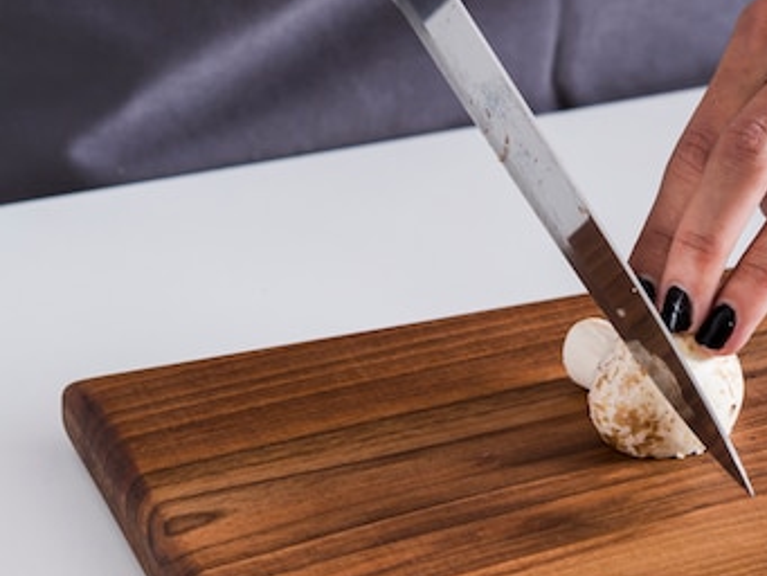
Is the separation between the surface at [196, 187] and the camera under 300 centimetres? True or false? True
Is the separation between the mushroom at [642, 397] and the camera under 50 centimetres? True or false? False
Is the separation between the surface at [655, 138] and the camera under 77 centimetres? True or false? False
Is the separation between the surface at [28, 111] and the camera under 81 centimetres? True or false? False
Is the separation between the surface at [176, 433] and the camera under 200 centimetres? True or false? True
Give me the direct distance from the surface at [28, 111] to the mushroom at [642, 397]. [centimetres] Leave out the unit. 34.0
